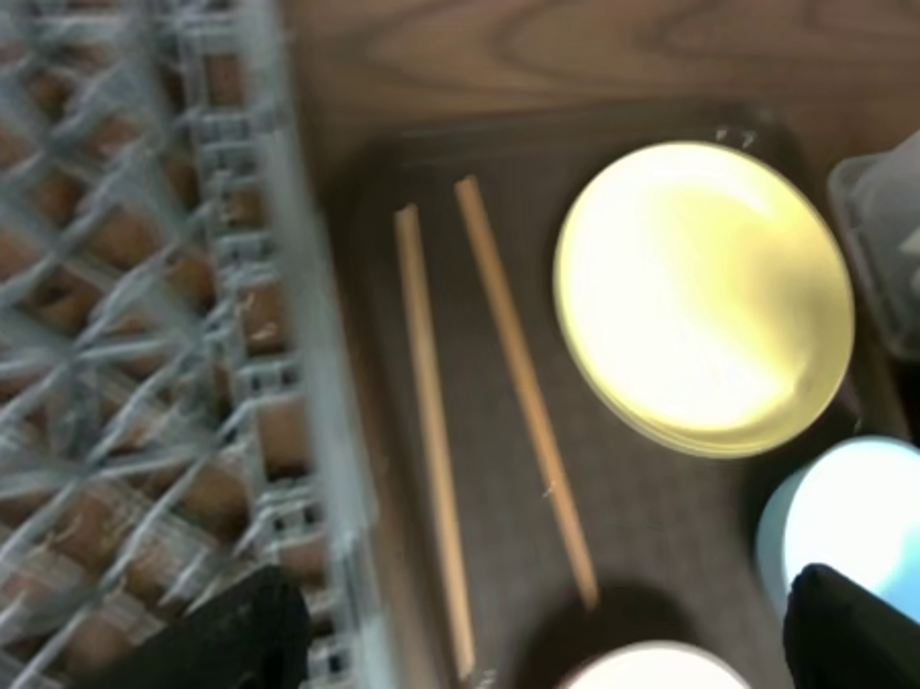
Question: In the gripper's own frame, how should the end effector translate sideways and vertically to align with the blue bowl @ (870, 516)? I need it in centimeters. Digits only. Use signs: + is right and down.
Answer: [19.4, 17.5]

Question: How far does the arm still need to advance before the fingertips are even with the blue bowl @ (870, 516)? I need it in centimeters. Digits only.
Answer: 23.6

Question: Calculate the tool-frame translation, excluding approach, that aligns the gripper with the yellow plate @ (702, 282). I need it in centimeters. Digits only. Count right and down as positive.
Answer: [9.8, 5.6]

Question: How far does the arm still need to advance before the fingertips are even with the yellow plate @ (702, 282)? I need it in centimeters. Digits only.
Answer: 30.7

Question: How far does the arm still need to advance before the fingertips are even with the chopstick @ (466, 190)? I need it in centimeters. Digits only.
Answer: 30.5

